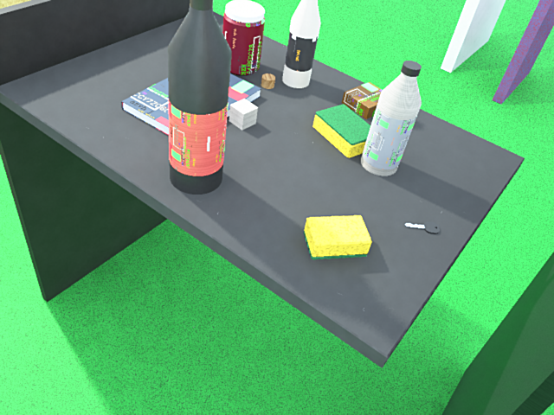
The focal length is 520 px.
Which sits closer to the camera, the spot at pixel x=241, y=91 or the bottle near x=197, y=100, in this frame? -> The bottle near x=197, y=100
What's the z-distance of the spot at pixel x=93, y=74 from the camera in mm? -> 1071 millimeters
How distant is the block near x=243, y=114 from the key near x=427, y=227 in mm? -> 389 millimeters
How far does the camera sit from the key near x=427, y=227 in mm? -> 862 millimeters
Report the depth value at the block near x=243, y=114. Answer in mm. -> 974 millimeters
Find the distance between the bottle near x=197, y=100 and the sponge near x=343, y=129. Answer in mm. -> 344 millimeters
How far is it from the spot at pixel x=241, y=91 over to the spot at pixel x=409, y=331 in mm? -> 904 millimeters
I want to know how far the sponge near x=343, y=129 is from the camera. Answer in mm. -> 982 millimeters
